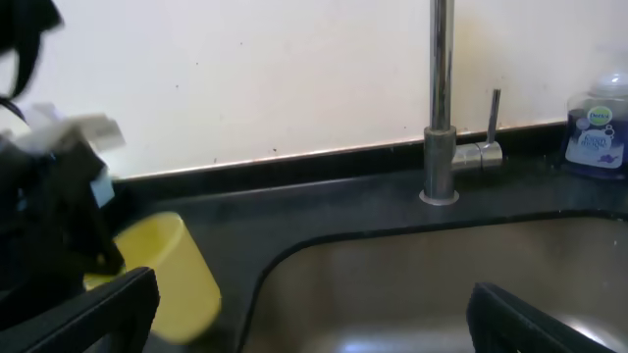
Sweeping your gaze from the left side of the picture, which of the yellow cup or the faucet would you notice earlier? the yellow cup
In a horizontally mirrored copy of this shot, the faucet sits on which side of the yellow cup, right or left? left
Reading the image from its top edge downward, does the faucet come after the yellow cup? no
